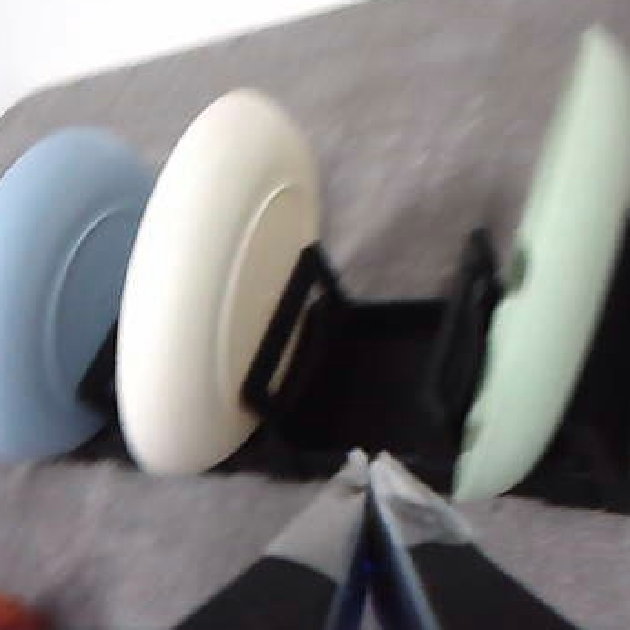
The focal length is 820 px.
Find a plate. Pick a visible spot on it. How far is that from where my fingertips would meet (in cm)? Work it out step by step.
Where the fingertips would meet: at (370, 480), depth ≈ 13.4 cm
Plate: at (48, 250), depth ≈ 41.2 cm
Ahead = object depth - fingertip depth = 41.2 - 13.4 = 27.8 cm
Right of the fingertips ≈ -16.2 cm
Down from the fingertips ≈ -6.2 cm
Total distance = sqrt(ahead^2 + right^2 + down^2) = sqrt(27.8^2 + (-16.2)^2 + (-6.2)^2) = 32.8 cm
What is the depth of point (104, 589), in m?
0.466
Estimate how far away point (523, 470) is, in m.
0.292
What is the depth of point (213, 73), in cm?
83.6
